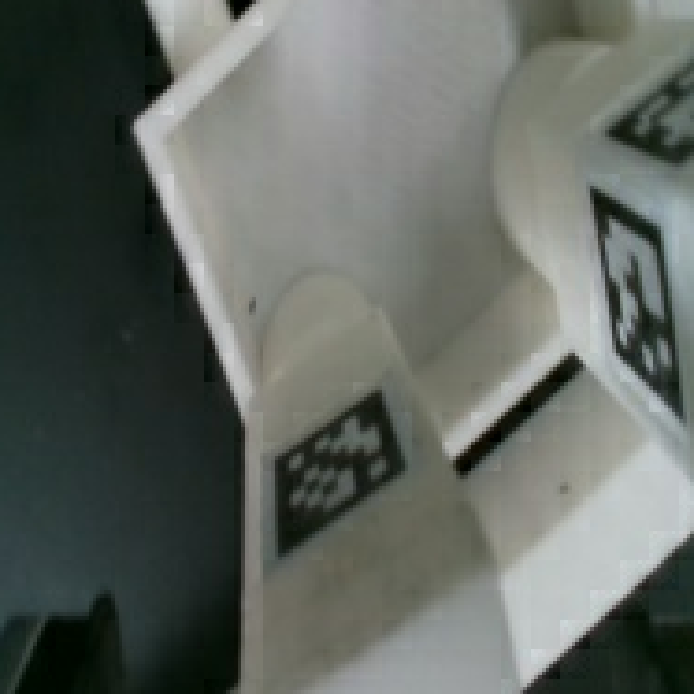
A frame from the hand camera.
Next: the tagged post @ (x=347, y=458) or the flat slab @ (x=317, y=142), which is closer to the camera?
the tagged post
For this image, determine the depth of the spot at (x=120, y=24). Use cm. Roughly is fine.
~14 cm
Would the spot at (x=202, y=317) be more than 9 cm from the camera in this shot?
yes
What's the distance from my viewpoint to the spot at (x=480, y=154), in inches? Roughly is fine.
~6 in
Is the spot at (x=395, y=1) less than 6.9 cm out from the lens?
no
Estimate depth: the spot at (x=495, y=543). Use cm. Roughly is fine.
~16 cm
